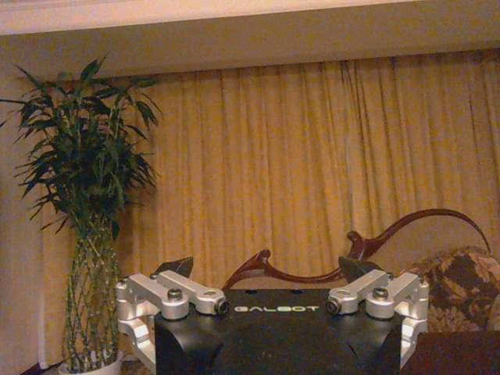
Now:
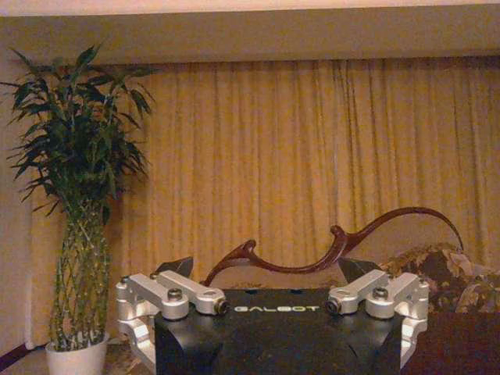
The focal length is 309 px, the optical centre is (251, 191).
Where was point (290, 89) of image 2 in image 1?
[297, 93]
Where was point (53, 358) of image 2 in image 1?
out of view
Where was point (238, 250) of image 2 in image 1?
[252, 261]
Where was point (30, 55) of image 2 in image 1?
[34, 72]
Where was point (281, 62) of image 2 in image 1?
[287, 65]
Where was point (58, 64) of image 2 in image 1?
[63, 79]
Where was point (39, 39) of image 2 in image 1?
[44, 55]
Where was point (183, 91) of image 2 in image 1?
[189, 100]
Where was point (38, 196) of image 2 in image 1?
[47, 213]
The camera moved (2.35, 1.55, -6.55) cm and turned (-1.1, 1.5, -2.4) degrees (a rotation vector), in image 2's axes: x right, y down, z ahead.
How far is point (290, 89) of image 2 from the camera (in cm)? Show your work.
Same point in image 1: (297, 93)
Lens distortion: small
With the camera's turn undone = (297, 93) rotated by (1.1, -1.5, 2.4) degrees = (293, 89)
Parallax in x = 293 - 290 = 3 px, too small to triangulate
Estimated depth ≈ 260.0 cm
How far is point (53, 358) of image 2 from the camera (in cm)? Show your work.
Same point in image 1: out of view, so can't triangulate
Estimated depth ≈ 167.5 cm
